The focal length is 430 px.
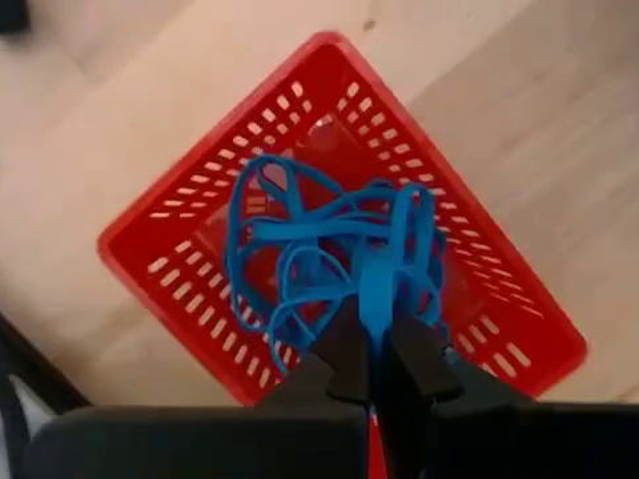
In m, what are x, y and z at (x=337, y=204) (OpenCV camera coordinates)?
(0.008, -0.015, 0.187)

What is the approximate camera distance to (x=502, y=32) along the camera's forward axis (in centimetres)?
19.1

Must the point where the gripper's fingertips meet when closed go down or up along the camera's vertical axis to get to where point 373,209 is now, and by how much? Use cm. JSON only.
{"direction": "up", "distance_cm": 3.4}

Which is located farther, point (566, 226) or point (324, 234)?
point (566, 226)

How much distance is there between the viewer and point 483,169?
0.203 meters

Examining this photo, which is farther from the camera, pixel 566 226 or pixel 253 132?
pixel 566 226

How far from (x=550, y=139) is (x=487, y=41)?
0.053m

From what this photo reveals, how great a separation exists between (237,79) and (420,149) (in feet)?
0.314

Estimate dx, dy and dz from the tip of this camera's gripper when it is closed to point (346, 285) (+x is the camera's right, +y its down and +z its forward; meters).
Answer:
(0.000, -0.002, 0.063)

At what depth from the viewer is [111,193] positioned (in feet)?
0.674

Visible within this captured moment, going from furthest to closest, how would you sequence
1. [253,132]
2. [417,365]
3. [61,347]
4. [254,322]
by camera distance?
[61,347] → [254,322] → [253,132] → [417,365]

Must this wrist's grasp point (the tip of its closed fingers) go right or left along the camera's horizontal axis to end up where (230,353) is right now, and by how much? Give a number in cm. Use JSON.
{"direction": "left", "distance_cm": 4.6}

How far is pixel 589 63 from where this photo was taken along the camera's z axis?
0.194m

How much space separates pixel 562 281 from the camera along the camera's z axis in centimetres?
21.4

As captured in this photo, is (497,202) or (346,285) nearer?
(346,285)

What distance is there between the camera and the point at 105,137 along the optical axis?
7.89 inches

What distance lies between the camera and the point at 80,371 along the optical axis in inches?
8.80

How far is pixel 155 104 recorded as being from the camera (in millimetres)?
198

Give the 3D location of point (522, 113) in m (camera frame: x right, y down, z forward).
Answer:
(0.094, -0.058, 0.198)

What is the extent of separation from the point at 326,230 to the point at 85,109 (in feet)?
0.411

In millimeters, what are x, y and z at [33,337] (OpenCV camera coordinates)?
(-147, 50, 220)

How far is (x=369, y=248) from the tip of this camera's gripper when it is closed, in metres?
0.080

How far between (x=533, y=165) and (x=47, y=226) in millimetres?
235

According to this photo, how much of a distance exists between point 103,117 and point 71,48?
0.106 feet

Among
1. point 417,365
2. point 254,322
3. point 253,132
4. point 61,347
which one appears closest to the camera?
point 417,365

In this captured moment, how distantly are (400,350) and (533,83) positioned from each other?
174 mm

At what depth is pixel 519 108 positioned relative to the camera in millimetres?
198
